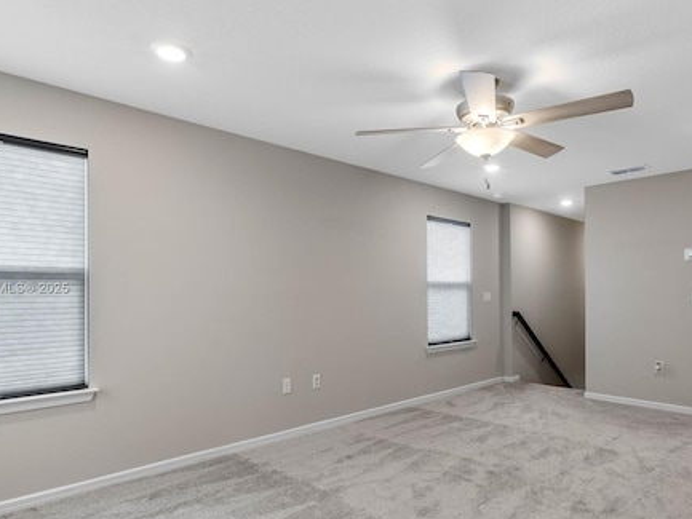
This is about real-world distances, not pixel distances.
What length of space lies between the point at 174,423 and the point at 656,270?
4.82 meters

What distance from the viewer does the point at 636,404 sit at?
500cm

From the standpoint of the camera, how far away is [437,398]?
5451 mm

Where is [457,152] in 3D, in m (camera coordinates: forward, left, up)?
(4.27, -0.98, 0.92)

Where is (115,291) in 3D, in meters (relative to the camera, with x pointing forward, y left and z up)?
(3.29, 1.49, -0.22)

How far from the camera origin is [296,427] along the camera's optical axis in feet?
13.7

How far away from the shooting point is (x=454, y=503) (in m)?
2.77

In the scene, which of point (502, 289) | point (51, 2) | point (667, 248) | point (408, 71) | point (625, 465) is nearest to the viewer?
point (51, 2)

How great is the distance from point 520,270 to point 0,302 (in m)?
5.85

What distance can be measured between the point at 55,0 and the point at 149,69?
66cm

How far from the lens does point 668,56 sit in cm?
251

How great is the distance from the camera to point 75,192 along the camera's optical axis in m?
3.21

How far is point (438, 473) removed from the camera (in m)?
3.25

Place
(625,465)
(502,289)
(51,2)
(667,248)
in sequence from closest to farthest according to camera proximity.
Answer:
1. (51,2)
2. (625,465)
3. (667,248)
4. (502,289)

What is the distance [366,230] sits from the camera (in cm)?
491

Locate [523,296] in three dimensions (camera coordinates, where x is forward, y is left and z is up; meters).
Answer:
(6.77, -2.52, -0.53)

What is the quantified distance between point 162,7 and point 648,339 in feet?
17.1

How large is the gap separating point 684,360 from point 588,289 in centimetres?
120

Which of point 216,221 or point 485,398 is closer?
point 216,221

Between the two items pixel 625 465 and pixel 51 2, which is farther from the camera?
pixel 625 465

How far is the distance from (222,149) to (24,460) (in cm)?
242

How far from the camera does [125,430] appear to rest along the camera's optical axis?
10.7ft

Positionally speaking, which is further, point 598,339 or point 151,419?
point 598,339
